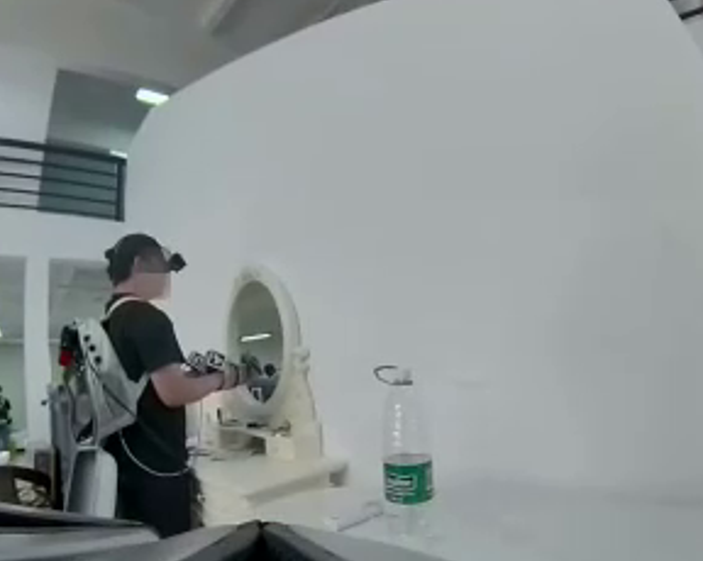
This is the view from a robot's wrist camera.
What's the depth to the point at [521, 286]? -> It's roughly 87.9 cm from the lens.
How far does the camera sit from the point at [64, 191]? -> Approximately 289.8 cm.
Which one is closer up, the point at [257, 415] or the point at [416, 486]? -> The point at [416, 486], it seems.
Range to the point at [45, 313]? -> It's about 247.0 cm away.
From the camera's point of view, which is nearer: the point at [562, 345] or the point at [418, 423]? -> It's the point at [418, 423].
